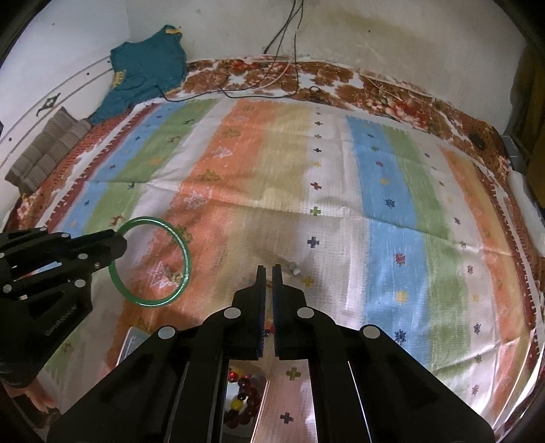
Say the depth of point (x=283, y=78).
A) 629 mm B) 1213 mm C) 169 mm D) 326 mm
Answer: A
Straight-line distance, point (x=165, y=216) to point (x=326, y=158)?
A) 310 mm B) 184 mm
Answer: A
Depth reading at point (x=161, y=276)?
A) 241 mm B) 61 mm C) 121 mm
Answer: A
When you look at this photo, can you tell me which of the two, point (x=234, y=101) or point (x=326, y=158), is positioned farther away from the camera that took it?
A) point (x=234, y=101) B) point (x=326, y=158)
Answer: A
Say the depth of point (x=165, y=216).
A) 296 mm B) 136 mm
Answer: A
